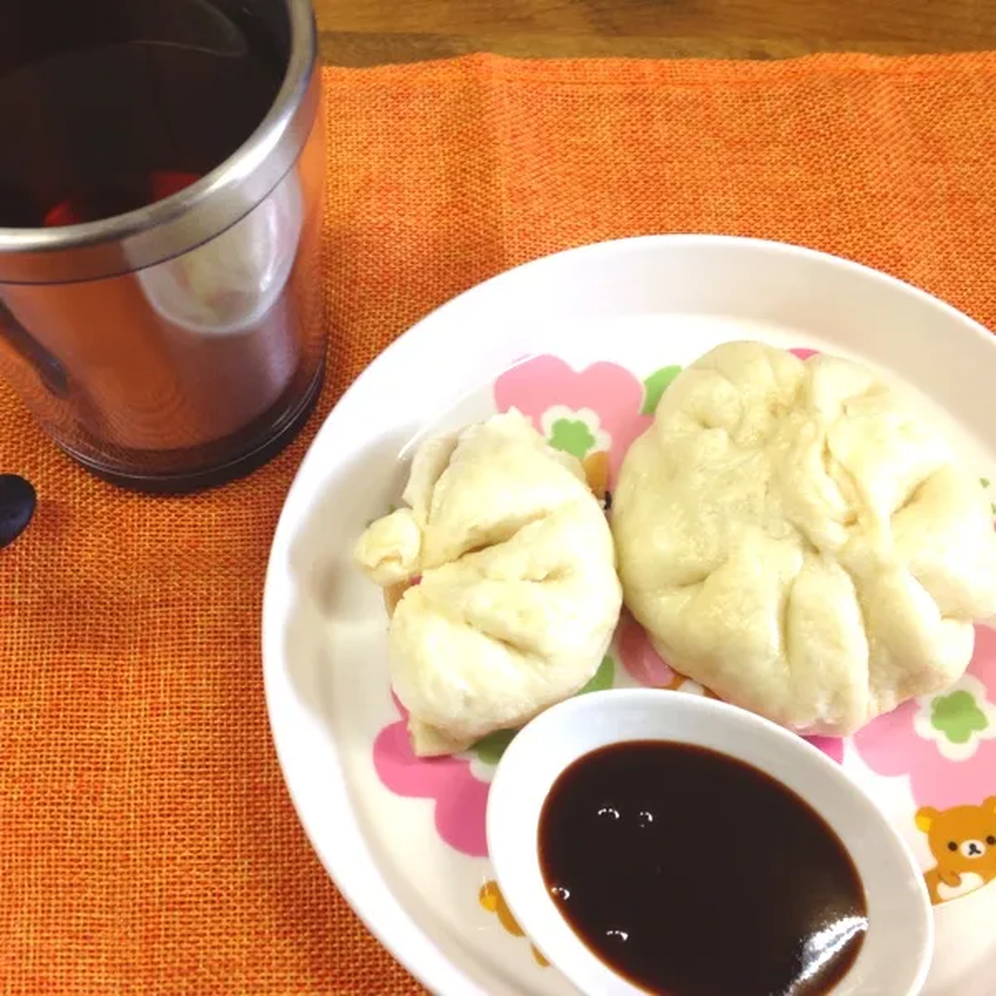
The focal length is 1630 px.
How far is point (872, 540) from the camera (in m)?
0.376
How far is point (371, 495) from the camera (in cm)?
42.4
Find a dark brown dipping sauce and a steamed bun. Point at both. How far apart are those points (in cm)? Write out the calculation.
Dark brown dipping sauce: at (699, 873), depth: about 36.5 cm
Steamed bun: at (492, 581), depth: about 38.1 cm
Gap in the image plane: about 7.9 cm
Depth gap = 38.1 - 36.5 = 1.6 cm
Straight-line distance = sqrt(gap in the image plane^2 + depth gap^2) = sqrt(7.9^2 + 1.6^2) = 8.1 cm
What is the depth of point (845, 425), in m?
0.392
